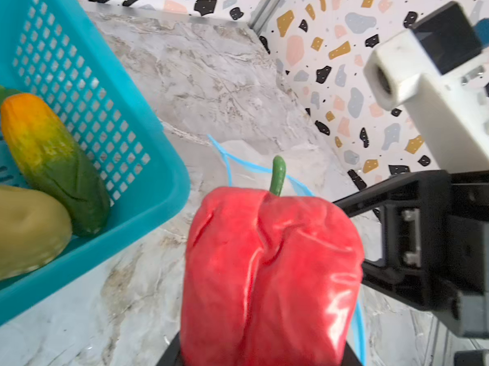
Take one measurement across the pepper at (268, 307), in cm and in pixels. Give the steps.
Physical span ≈ 4.7 cm
Opposite edges: (182, 301), (352, 314)
Span in the image = √((352 - 182)² + (314 - 301)²) = 170 px
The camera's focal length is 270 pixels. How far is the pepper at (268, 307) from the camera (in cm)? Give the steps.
Distance from the camera = focal length × physical span / span in the image = 270 × 4.7 / 170 = 7.5 cm
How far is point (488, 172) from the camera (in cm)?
11.8
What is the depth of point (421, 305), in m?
0.140
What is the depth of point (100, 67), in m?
0.221
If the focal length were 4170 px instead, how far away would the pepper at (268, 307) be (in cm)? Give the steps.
Distance from the camera = focal length × physical span / span in the image = 4170 × 4.7 / 170 = 115.3 cm
